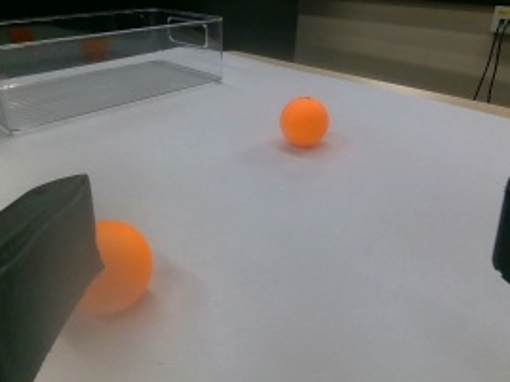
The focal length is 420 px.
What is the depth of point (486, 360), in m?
0.16
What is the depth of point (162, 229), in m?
0.24
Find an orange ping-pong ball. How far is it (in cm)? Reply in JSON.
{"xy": [118, 287], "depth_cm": 17.1}
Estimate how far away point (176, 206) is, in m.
0.26
